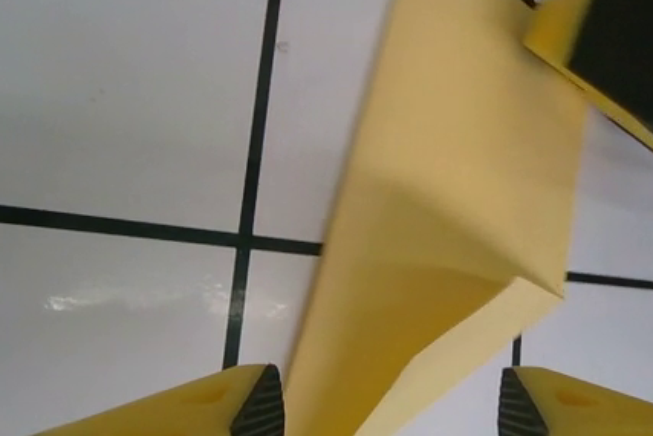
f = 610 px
left shift needed to align gripper with the yellow sheet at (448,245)? Answer yes or no.
Answer: no
Please tell me the depth of the yellow sheet as seen from the camera. I need it in millimeters.
Answer: 196 mm
